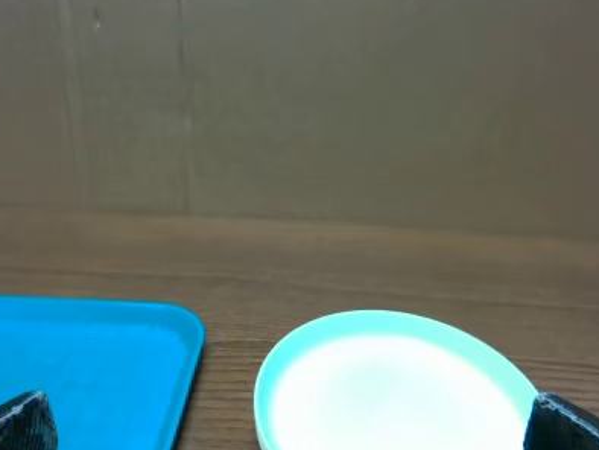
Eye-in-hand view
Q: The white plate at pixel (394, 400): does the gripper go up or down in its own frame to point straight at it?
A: Down.
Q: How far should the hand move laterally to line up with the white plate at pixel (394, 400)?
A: 7.1 cm to the right.
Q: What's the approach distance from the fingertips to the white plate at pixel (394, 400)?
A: 18.5 cm.
